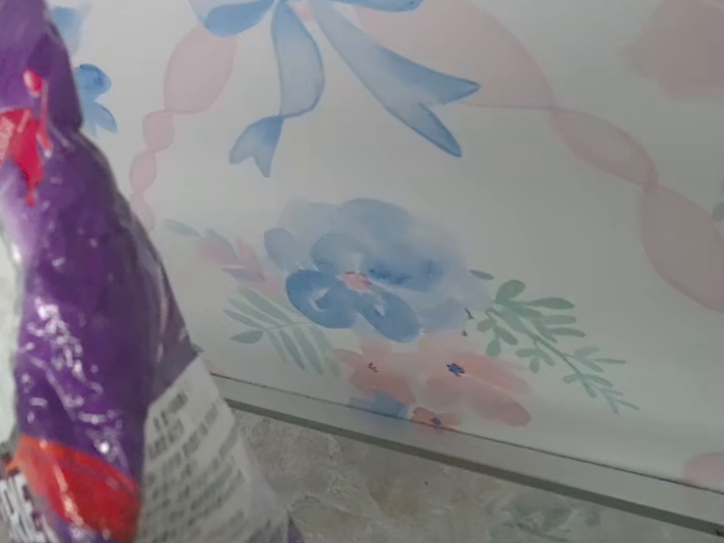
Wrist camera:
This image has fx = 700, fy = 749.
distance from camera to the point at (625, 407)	56.2 cm
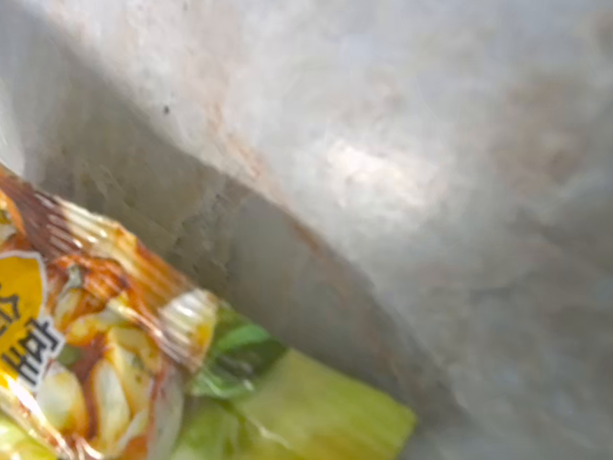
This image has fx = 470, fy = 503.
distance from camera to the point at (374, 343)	7.6 cm
